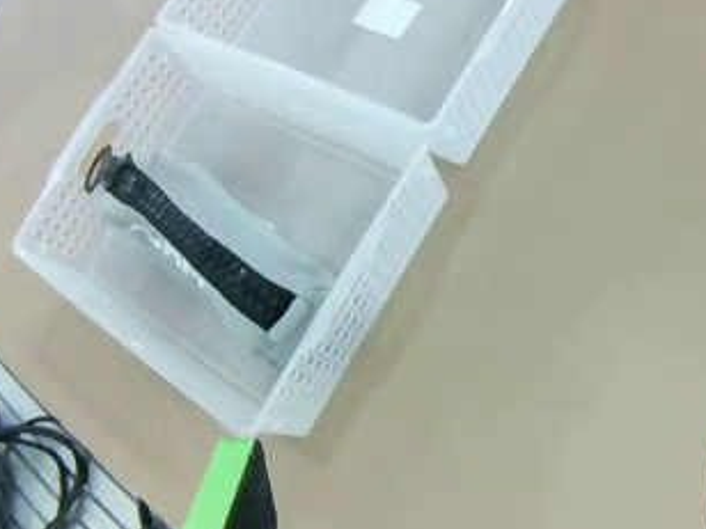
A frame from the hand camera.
The z-distance from the camera to the pouch at (195, 234) is 53 centimetres.
The photo places the surface at (358, 454) at a depth of 53 centimetres.
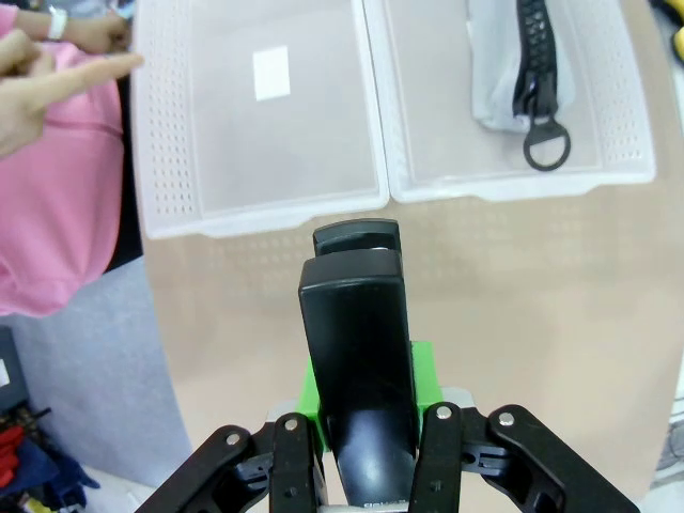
The z-distance from the camera to the black stapler at (356, 353) is 10 centimetres.
The photo places the surface at (591, 192) at a depth of 31 centimetres.
